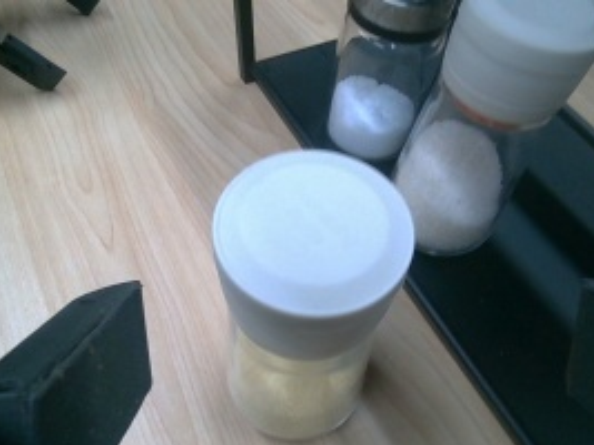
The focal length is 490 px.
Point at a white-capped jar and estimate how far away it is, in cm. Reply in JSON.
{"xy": [312, 223], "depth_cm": 13.2}
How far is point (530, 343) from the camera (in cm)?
25.7
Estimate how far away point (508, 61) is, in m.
0.17
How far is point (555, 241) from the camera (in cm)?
29.4
